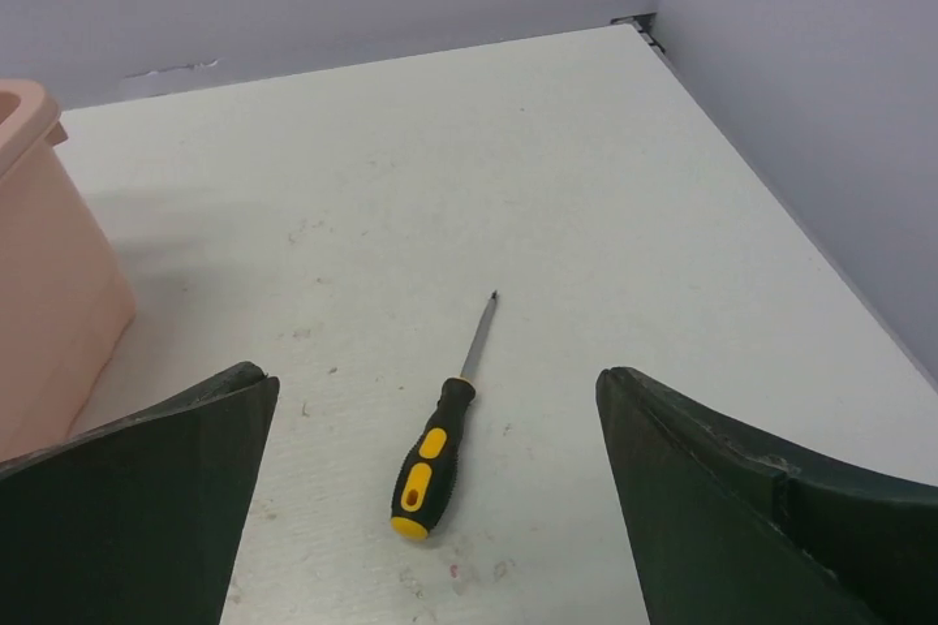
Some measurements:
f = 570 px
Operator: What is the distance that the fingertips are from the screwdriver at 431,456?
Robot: Roughly 12.1 centimeters.
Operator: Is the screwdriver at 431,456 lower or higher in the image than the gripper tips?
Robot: Lower.
